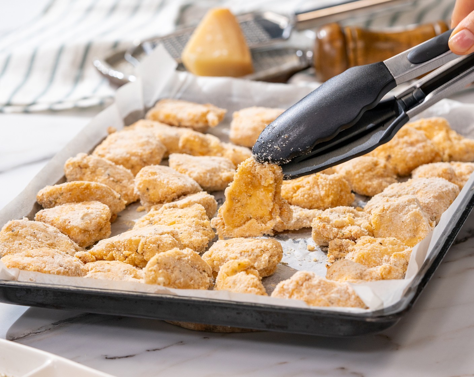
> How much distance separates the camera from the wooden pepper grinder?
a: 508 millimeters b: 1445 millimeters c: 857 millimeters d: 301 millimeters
c
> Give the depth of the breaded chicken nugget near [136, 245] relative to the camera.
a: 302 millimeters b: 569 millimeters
b
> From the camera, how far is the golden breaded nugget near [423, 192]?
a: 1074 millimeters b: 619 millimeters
b
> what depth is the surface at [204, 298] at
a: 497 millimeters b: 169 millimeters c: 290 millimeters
a
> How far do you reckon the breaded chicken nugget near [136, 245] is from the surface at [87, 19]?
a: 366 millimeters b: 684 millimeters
b
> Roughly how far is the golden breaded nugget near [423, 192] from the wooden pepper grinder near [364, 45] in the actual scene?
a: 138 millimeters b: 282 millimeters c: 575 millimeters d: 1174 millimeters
b
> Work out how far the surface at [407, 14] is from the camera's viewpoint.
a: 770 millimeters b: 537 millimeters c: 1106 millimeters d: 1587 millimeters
c
